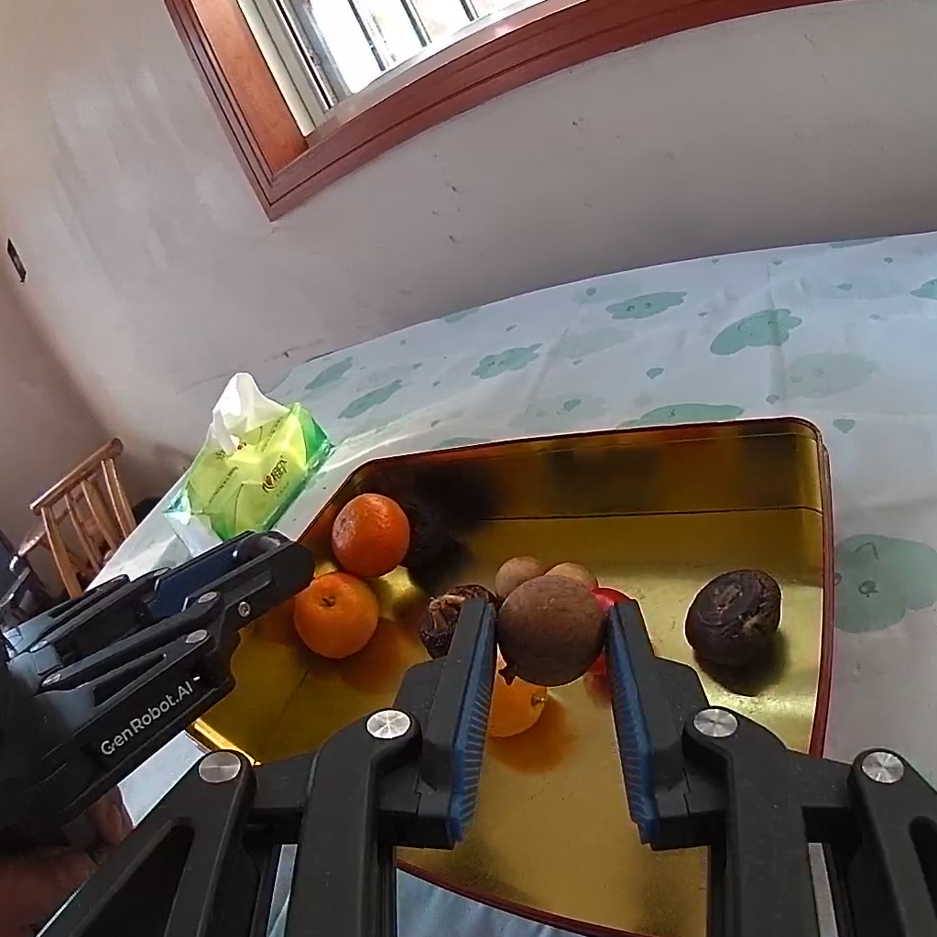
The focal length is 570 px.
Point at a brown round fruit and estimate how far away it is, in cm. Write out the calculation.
Position in the image: (550, 625)
Endpoints: (545, 685), (553, 576)
Apparent span = sqrt((553 - 545)^2 + (685 - 576)^2) = 109 px
Real span ≈ 2.3 cm
Depth = focal length * real span / apparent span = 570 * 2.3 / 109 = 12.0 cm
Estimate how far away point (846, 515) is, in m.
0.210
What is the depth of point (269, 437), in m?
0.413
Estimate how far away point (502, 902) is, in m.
0.102
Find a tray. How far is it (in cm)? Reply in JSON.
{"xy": [656, 508], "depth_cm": 24.9}
